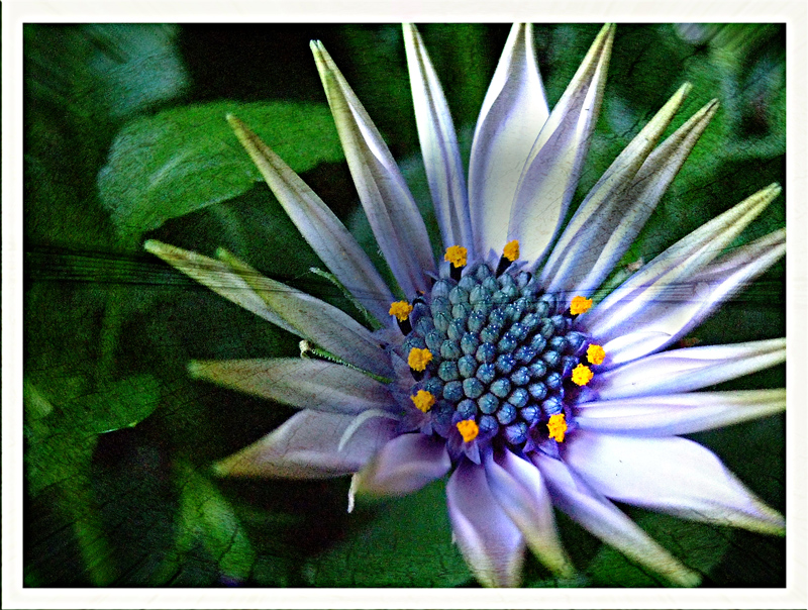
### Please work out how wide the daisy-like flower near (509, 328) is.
2.1 in.

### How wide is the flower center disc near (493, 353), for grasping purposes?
0.5 in.

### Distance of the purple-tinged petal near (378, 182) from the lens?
3.1 in.

